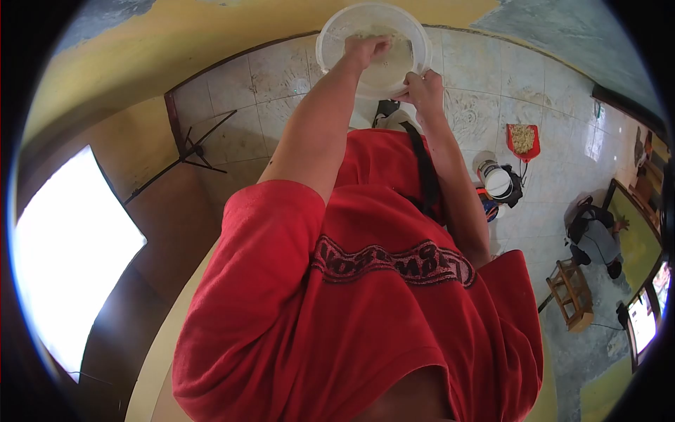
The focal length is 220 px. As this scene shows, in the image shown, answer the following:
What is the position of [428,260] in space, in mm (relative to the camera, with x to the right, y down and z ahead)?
(86, 50, 210)

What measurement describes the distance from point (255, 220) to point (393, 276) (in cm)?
13.0

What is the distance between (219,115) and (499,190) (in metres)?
1.925

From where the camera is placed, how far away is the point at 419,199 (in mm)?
352

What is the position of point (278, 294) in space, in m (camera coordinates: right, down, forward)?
(-0.052, 0.064, 0.153)

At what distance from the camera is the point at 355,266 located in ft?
0.717

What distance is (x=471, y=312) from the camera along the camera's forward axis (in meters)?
0.162

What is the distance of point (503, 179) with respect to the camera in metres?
1.046

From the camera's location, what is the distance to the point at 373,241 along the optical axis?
24.4cm

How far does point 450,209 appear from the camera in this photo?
1.135ft

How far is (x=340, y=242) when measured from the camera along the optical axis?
248 millimetres

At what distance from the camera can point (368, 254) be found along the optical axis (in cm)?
22.7

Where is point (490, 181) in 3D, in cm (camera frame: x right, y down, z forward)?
(86.8, -18.3, 108.2)

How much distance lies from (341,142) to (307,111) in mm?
55

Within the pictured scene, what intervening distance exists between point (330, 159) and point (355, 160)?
16.0 cm

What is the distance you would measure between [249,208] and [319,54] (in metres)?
0.339

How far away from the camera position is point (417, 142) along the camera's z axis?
0.414 meters
